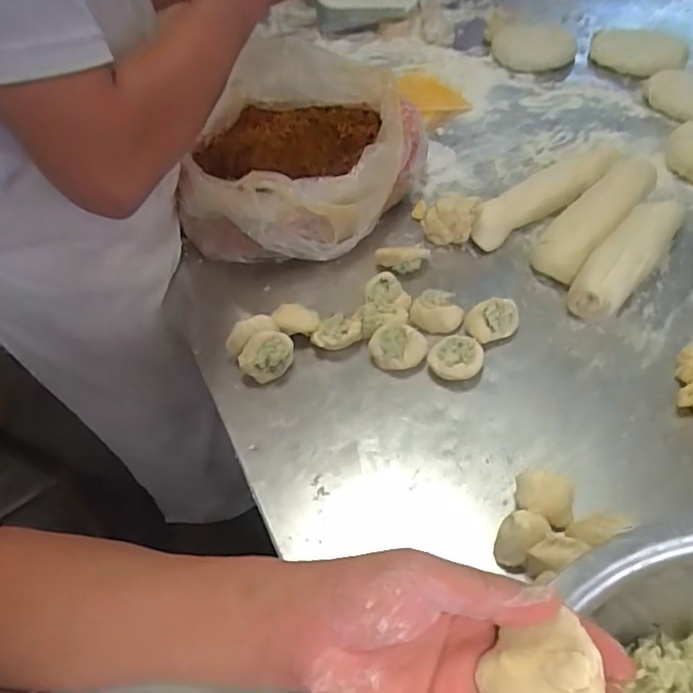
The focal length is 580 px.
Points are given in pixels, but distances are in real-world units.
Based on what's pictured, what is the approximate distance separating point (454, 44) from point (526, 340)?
0.77m

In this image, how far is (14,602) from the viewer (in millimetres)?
327

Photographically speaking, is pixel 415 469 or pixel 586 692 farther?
pixel 415 469

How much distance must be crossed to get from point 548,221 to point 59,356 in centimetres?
58.2

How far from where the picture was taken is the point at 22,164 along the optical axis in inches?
18.23

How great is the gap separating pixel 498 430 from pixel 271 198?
0.34 metres

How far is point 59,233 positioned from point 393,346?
333 mm

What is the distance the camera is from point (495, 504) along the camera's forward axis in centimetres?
48.4

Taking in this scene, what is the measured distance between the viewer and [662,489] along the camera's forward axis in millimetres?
477

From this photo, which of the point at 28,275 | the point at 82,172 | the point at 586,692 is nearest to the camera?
the point at 586,692

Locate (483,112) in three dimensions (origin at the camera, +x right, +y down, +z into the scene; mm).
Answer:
(207, -354, 874)

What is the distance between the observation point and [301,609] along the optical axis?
0.27 meters

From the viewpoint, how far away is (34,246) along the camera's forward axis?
1.767ft

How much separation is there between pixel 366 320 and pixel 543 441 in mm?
207

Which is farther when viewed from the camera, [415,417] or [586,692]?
[415,417]

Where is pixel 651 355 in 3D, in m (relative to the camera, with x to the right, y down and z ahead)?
(0.294, 0.009, 0.558)

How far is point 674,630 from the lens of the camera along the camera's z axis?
384 millimetres

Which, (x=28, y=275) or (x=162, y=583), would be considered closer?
(x=162, y=583)

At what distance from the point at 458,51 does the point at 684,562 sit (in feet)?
3.32

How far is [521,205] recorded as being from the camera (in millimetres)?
681

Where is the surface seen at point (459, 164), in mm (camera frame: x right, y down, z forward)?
(159, -257, 817)

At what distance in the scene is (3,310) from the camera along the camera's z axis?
59.2 cm

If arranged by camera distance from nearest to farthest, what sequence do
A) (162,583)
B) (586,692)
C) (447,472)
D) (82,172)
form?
(586,692) → (162,583) → (82,172) → (447,472)
